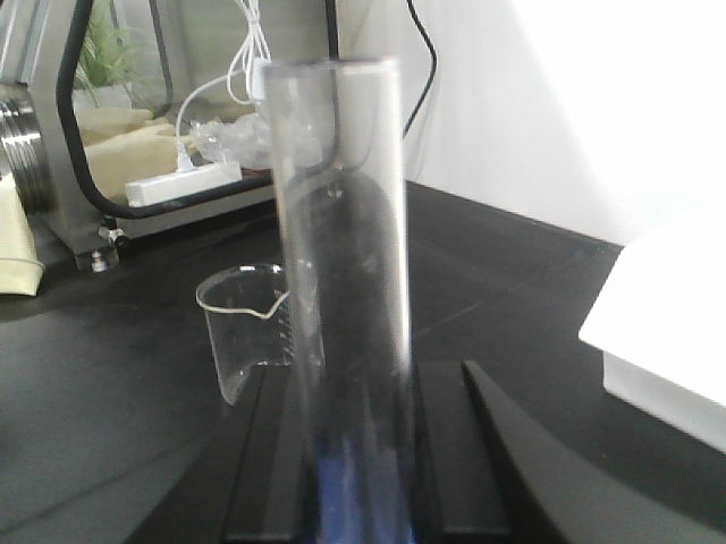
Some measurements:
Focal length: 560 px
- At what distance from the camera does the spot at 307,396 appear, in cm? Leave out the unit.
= 9.6
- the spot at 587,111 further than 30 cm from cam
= yes
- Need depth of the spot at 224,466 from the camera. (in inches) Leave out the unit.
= 3.3
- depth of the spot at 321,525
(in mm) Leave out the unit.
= 92
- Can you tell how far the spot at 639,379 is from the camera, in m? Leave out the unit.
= 0.412
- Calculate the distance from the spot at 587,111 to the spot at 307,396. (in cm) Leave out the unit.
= 69.1
